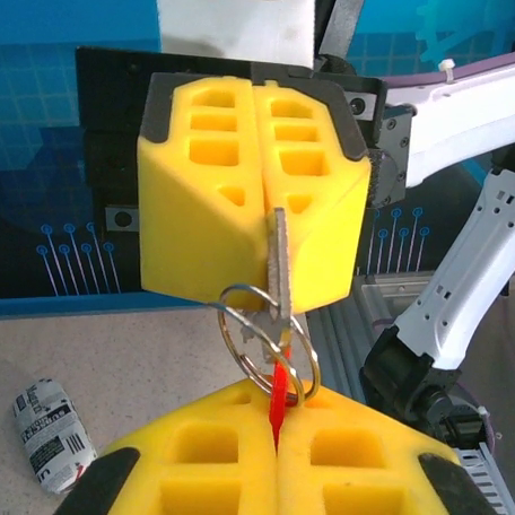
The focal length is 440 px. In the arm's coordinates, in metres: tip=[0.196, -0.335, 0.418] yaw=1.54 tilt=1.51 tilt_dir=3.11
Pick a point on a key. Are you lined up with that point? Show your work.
Key: pixel (280, 261)
Where the gripper would land if lowered vertically: (276, 404)
Offset right in the picture ≈ 0.002 m
Offset up in the picture ≈ -0.003 m
Picture right, in the arm's axes = (cos(yaw), sin(yaw)) = (cos(1.54), sin(1.54)) = (0.031, 1.000)
Picture up, in the arm's axes = (-sin(yaw), cos(yaw)) = (-1.000, 0.031)
Move = offset right * picture right + offset up * picture up = 0.002 * (0.031, 1.000) + (-0.003) * (-1.000, 0.031) = (0.003, 0.002) m
New position = tip + move = (0.196, -0.335) + (0.003, 0.002) = (0.199, -0.333) m
Distance to move = sqrt(0.003^2 + 0.002^2) = 0.004 m
Lined up (within 0.02 m)? 0.004 < 0.02, so yes
